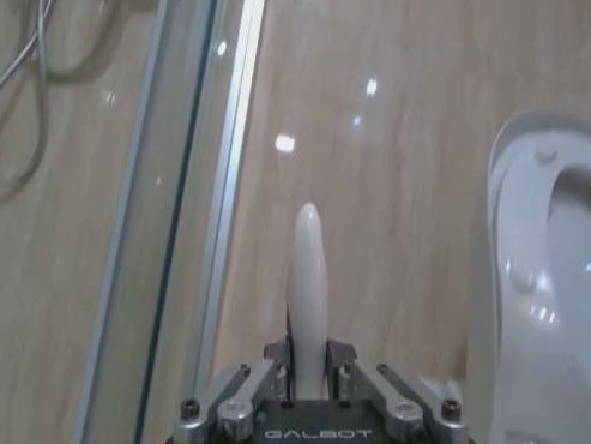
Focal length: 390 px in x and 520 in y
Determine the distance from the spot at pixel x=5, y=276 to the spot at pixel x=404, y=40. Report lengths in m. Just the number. 0.911
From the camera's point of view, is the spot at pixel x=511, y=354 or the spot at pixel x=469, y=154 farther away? spot at pixel x=469, y=154
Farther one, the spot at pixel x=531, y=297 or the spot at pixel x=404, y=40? spot at pixel x=404, y=40
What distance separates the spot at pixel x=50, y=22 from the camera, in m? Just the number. 0.781
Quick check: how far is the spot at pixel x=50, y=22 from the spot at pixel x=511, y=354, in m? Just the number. 0.924
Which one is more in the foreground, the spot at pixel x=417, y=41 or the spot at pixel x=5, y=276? spot at pixel x=5, y=276
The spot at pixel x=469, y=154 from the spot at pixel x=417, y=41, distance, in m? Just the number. 0.236
